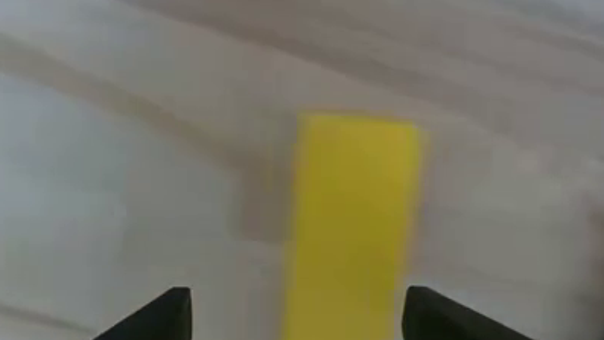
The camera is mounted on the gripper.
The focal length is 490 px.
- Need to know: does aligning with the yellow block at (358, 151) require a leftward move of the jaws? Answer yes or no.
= No.
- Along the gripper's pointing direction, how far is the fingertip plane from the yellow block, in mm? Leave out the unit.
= 18
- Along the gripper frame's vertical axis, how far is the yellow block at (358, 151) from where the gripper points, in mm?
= 32 up
